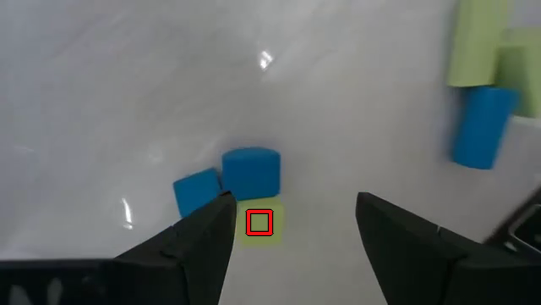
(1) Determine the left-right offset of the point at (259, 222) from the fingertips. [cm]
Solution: Lining my fingers up with the point at (259, 222) takes a sideways move of 1.9 cm to the left.
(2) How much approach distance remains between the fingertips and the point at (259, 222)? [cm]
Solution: Measured along the approach axis, the fingertips are short of the point at (259, 222) by 5.7 cm.
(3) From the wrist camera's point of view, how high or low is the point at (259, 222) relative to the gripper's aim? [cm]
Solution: The gripper's vertical error to the point at (259, 222), expressed in its own frame, is 4.7 cm down.
